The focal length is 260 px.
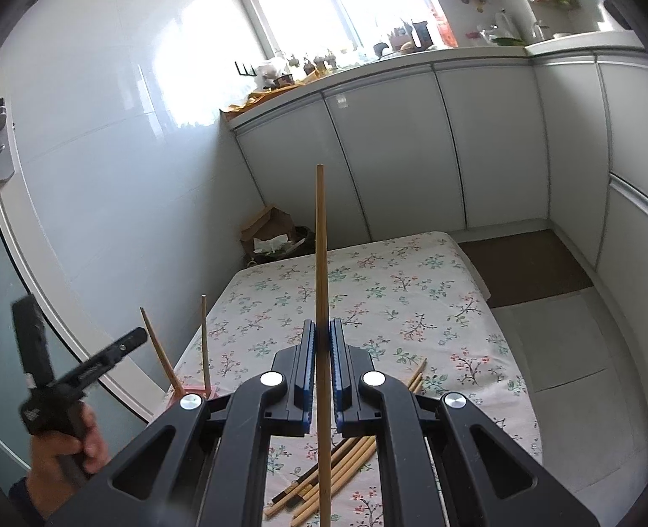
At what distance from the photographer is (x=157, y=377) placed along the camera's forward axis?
0.506 metres

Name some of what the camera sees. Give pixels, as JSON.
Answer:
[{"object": "holder", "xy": [201, 394]}]

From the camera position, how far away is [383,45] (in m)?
0.996

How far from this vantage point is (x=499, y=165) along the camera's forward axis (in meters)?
0.742

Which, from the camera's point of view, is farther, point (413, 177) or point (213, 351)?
point (413, 177)

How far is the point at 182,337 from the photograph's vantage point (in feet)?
2.037

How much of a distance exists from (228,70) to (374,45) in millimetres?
778

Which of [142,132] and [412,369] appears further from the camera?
[142,132]

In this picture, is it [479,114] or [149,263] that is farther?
[479,114]

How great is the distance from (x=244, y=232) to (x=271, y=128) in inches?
16.31

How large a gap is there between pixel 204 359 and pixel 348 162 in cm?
83.2

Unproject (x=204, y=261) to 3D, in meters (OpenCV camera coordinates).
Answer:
(-0.370, -0.006, 0.746)

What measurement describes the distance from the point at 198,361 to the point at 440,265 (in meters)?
0.513

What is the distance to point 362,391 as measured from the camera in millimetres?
73

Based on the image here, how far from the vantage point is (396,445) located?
50 mm

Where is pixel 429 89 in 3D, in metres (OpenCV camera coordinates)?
(0.353, -0.580, 0.672)

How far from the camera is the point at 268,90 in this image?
3.769 ft

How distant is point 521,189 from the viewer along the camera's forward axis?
2.489 feet
